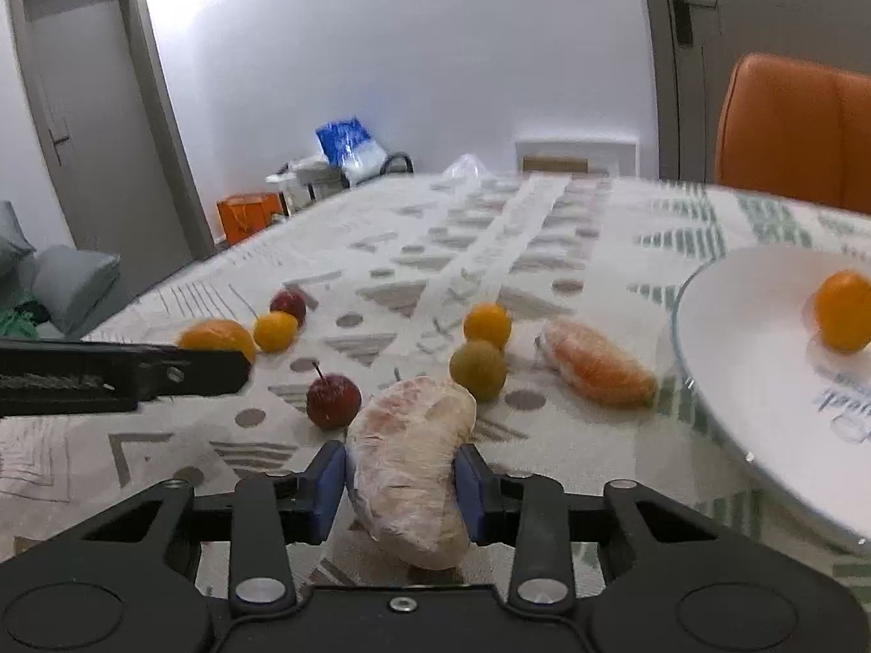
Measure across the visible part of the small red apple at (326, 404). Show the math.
Actual size ~ 2.6 cm
Edge pixels: (316, 425), (341, 373)
Size in pixels = sqrt((341 - 316)**2 + (425 - 373)**2) = 58 px
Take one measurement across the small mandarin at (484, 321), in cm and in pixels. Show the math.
Actual size ~ 2.4 cm
Edge pixels: (466, 316), (511, 330)
Size in pixels = sqrt((511 - 466)**2 + (330 - 316)**2) = 47 px
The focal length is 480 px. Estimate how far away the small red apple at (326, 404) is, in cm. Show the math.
Distance = focal length * actual size / size in pixels = 480 * 2.6 / 58 = 21.5 cm
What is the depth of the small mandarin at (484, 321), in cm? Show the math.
Distance = focal length * actual size / size in pixels = 480 * 2.4 / 47 = 24.5 cm
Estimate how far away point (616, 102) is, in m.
1.362
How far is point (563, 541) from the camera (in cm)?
6.9
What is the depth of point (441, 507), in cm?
11.3
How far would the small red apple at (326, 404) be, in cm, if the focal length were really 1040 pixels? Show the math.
Distance = focal length * actual size / size in pixels = 1040 * 2.6 / 58 = 46.6 cm
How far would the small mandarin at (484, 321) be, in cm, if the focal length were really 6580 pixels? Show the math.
Distance = focal length * actual size / size in pixels = 6580 * 2.4 / 47 = 336.0 cm
